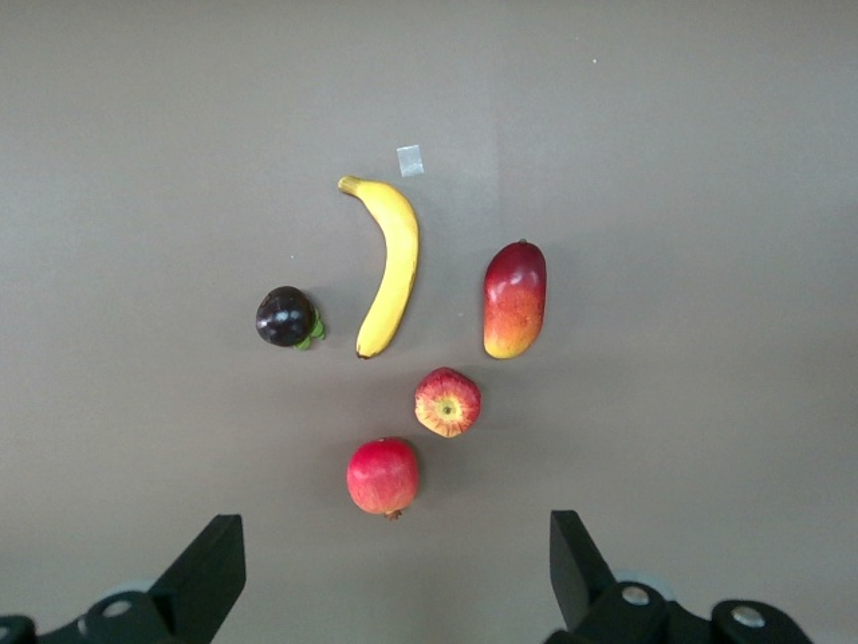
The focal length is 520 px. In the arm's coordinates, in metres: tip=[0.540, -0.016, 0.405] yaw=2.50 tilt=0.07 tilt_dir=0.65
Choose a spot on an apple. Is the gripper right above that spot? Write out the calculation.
Apple: at (448, 399)
Spot straight below the gripper: (431, 326)
Offset right in the picture ≈ 0.018 m
Offset up in the picture ≈ -0.065 m
Picture right, in the arm's axes = (cos(yaw), sin(yaw)) = (cos(2.50), sin(2.50)) = (-0.801, 0.598)
Picture up, in the arm's axes = (-sin(yaw), cos(yaw)) = (-0.598, -0.801)
Move = offset right · picture right + offset up · picture up = 0.018 · (-0.801, 0.598) + (-0.065) · (-0.598, -0.801) = (0.024, 0.063) m
Target = tip + move = (0.540, -0.016) + (0.024, 0.063) = (0.564, 0.047) m
Length of the move = √(0.024² + 0.063²) = 0.067 m
Lined up (within 0.02 m)? 0.067 ≥ 0.02, so no
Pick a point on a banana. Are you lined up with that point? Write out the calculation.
Banana: at (392, 211)
Spot straight below the gripper: (431, 326)
Offset right in the picture ≈ -0.036 m
Offset up in the picture ≈ 0.123 m
Picture right, in the arm's axes = (cos(yaw), sin(yaw)) = (cos(2.50), sin(2.50)) = (-0.801, 0.598)
Picture up, in the arm's axes = (-sin(yaw), cos(yaw)) = (-0.598, -0.801)
Move = offset right · picture right + offset up · picture up = -0.036 · (-0.801, 0.598) + 0.123 · (-0.598, -0.801) = (-0.045, -0.120) m
Target = tip + move = (0.540, -0.016) + (-0.045, -0.120) = (0.495, -0.136) m
Length of the move = √((-0.045)² + (-0.120)²) = 0.128 m
Lined up (within 0.02 m)? 0.128 ≥ 0.02, so no
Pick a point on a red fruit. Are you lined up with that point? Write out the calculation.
Red fruit: at (382, 476)
Spot straight below the gripper: (431, 326)
Offset right in the picture ≈ -0.051 m
Offset up in the picture ≈ -0.146 m
Picture right, in the arm's axes = (cos(yaw), sin(yaw)) = (cos(2.50), sin(2.50)) = (-0.801, 0.598)
Picture up, in the arm's axes = (-sin(yaw), cos(yaw)) = (-0.598, -0.801)
Move = offset right · picture right + offset up · picture up = -0.051 · (-0.801, 0.598) + (-0.146) · (-0.598, -0.801) = (0.128, 0.086) m
Target = tip + move = (0.540, -0.016) + (0.128, 0.086) = (0.668, 0.070) m
Length of the move = √(0.128² + 0.086²) = 0.154 m
Lined up (within 0.02 m)? 0.154 ≥ 0.02, so no
